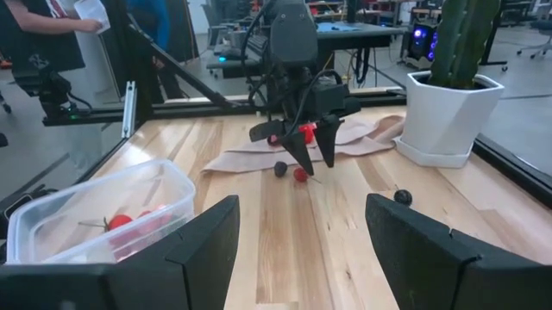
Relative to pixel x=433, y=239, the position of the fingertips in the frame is higher.
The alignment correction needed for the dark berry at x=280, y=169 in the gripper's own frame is 4 millimeters to the left and 137 millimeters down.
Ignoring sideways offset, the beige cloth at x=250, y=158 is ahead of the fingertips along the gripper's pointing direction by 410 millimeters.
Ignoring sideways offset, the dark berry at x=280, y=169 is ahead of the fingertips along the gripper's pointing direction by 355 millimeters.
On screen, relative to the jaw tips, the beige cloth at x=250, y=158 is higher.
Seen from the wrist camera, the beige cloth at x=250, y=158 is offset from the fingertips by 62 millimeters to the left.
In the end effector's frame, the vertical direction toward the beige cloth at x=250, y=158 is down.
